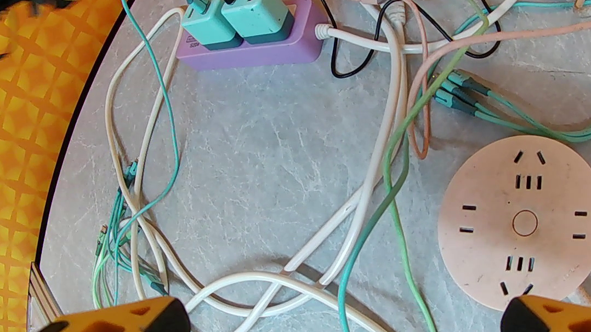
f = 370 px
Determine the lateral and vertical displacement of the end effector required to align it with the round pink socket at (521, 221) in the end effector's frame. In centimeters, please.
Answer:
right: 9.8 centimeters / down: 4.0 centimeters
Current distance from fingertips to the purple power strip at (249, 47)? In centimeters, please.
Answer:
25.3 centimeters
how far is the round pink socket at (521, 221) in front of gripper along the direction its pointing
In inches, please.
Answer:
3.1 inches
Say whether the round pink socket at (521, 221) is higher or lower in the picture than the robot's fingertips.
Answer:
higher
